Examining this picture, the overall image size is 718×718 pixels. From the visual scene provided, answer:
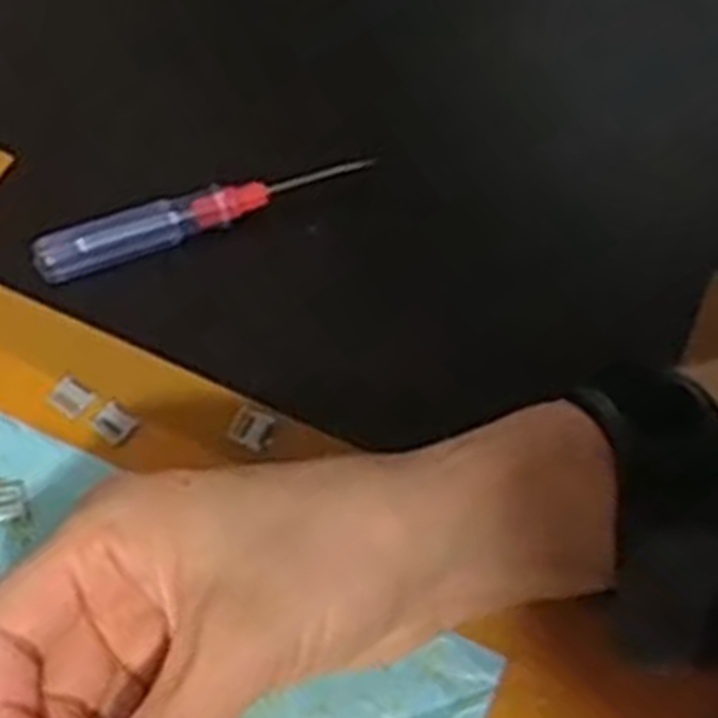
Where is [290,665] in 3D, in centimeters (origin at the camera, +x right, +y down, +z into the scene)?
(-1.6, 7.2, 30.7)

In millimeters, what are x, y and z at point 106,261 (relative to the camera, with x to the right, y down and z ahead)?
(-86, -33, 439)

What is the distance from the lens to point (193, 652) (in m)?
0.304

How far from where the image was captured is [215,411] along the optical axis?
1.358 ft

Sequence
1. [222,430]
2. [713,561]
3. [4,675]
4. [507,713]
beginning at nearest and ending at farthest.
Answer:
[4,675]
[713,561]
[507,713]
[222,430]

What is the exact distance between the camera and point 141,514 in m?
0.314

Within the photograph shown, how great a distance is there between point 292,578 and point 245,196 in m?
0.176

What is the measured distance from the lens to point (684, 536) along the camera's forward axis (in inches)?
13.14

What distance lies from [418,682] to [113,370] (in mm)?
140

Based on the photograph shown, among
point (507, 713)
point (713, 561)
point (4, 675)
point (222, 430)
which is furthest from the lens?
point (222, 430)

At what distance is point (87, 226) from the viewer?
43.4 cm

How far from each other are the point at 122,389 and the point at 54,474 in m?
0.037

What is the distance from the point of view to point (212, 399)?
416 millimetres

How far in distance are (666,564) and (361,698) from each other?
0.101 metres

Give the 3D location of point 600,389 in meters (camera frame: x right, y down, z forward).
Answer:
(0.065, 0.008, 0.354)

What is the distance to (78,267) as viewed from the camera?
1.434 feet

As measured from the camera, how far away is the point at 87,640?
1.065 feet

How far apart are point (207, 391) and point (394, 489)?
0.113 metres

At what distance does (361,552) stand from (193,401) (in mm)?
121

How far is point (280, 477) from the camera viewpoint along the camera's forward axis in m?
0.318

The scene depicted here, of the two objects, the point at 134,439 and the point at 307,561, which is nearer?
the point at 307,561

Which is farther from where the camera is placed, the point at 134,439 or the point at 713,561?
the point at 134,439

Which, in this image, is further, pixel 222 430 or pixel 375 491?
pixel 222 430
